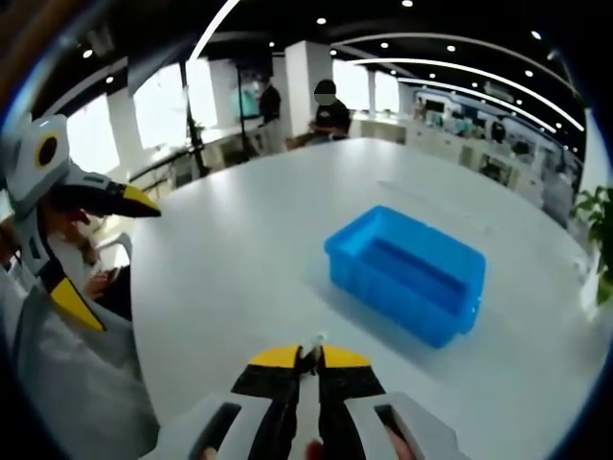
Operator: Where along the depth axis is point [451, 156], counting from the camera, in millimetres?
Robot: 1779 mm.
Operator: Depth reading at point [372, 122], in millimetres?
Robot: 2673 mm.
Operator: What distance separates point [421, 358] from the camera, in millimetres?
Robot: 156 mm.
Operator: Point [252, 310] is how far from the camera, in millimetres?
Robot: 214 mm.
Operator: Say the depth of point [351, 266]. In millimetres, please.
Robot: 202 mm.
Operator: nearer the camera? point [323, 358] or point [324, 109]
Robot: Point [323, 358].
